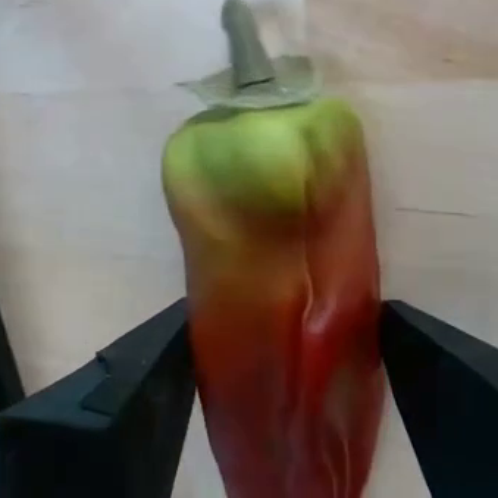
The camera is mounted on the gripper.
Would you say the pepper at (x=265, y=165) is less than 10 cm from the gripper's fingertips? yes
